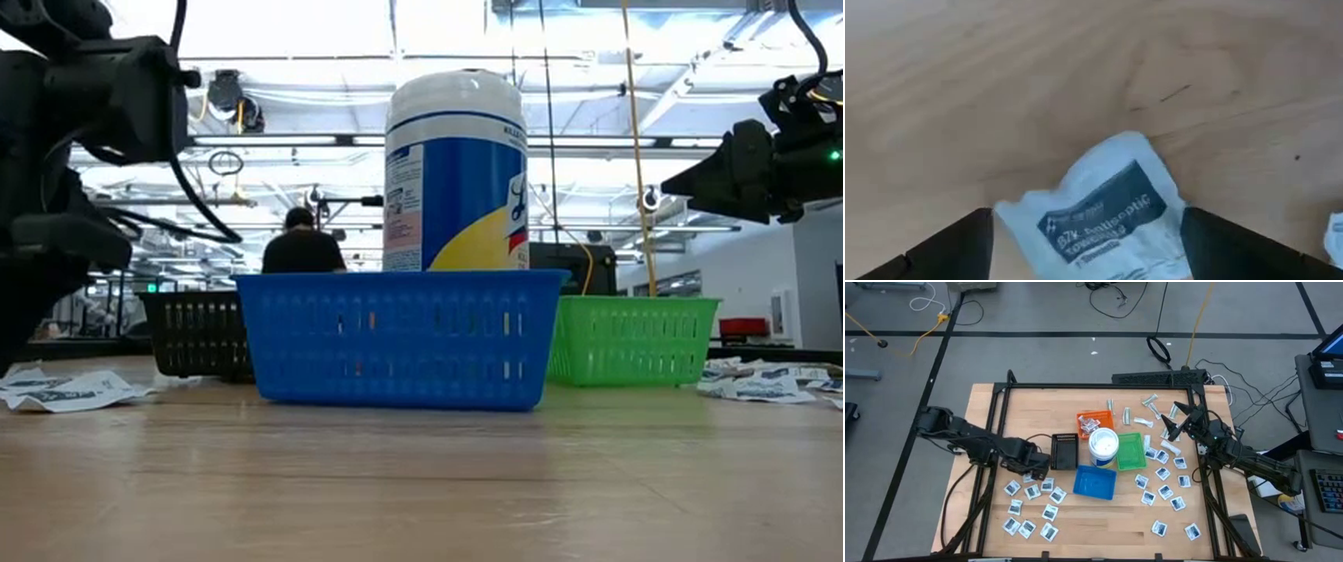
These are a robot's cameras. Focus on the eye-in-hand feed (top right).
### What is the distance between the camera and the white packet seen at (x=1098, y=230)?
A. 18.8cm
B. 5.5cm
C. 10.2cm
C.

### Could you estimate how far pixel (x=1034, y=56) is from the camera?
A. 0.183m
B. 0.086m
B.

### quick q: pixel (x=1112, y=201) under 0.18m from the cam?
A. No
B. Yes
B.

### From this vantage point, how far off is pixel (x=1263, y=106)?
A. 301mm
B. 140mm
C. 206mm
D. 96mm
D.

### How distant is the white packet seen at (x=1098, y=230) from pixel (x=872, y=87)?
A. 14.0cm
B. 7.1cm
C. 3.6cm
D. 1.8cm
B.

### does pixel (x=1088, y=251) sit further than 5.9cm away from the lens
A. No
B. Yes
B.

